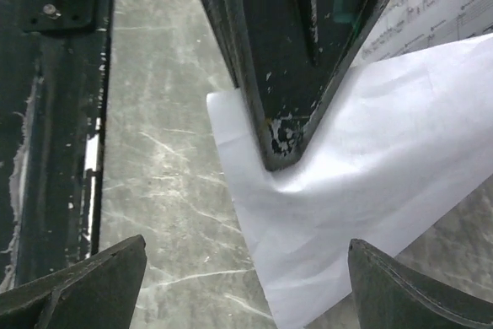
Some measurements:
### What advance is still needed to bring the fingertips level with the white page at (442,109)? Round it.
2 cm

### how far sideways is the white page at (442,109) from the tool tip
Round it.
7 cm right

